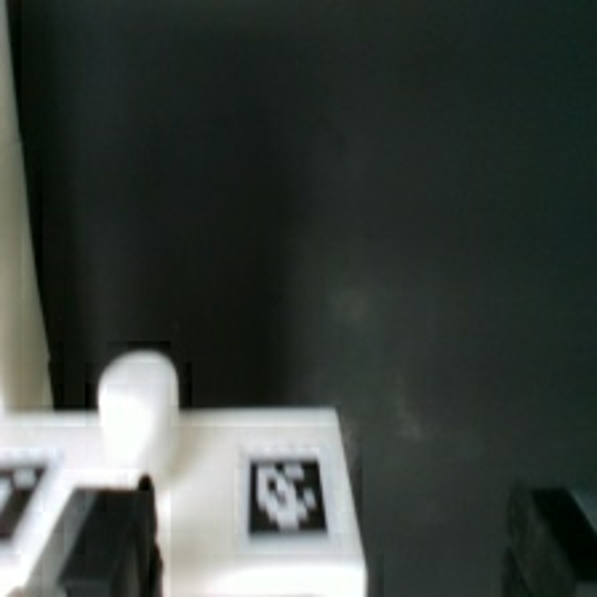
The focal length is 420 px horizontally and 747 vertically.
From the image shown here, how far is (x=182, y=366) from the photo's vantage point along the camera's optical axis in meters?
0.176

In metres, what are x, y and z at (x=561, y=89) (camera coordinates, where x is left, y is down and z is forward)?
(-0.098, -0.044, 0.161)

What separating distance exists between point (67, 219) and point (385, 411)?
0.448ft

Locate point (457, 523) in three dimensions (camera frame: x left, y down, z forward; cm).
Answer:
(-7.6, 6.4, 20.9)

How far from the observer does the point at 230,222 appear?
0.534 feet

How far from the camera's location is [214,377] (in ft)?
0.585

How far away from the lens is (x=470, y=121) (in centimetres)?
16.1

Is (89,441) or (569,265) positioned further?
(569,265)

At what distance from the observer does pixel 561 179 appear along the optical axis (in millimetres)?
169

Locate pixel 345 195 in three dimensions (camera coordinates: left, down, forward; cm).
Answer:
(-1.7, -2.1, 16.4)

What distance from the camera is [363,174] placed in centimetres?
16.2

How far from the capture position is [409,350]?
0.599 feet

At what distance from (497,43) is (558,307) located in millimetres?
74

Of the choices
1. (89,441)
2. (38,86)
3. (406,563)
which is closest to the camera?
(89,441)

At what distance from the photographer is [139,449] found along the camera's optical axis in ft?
0.341

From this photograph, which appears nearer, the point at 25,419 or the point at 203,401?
the point at 25,419

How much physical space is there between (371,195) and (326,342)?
4.0 cm

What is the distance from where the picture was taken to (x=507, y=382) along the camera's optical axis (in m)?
0.191

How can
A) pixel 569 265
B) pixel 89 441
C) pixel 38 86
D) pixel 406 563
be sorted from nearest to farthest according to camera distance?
pixel 89 441, pixel 38 86, pixel 569 265, pixel 406 563

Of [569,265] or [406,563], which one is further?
[406,563]

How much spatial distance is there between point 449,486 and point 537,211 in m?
0.081

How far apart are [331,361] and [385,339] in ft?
0.077

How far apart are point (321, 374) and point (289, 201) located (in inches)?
1.83
